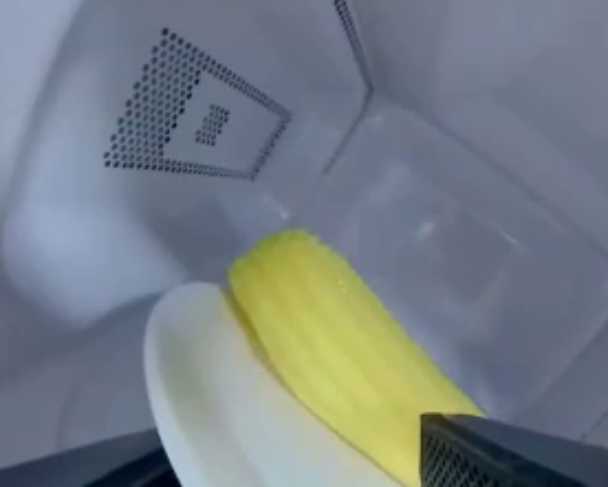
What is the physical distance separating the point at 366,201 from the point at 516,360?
0.181 meters

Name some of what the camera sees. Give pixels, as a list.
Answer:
- round white plate (256, 466)

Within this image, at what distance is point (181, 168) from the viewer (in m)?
0.150

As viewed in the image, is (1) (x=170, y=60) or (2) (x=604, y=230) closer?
(1) (x=170, y=60)

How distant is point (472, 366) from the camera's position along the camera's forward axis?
24.5 cm

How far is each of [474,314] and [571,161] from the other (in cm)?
14.0

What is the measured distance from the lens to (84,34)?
7.2 centimetres

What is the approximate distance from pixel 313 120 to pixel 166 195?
11.7cm

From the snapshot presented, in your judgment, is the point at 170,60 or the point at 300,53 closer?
the point at 170,60

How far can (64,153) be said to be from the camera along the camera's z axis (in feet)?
0.301

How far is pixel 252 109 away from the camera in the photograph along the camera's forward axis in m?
0.168

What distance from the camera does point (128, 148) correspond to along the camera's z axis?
0.115 m

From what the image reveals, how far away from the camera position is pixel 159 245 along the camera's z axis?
0.161 meters

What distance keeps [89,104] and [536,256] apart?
0.925 ft

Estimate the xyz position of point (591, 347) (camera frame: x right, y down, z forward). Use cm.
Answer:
(22.5, 8.1, 20.2)

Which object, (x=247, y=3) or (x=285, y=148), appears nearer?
(x=247, y=3)

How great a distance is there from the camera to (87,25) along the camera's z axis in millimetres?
70

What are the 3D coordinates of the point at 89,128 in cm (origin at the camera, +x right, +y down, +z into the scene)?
(-6.9, -3.7, 9.5)
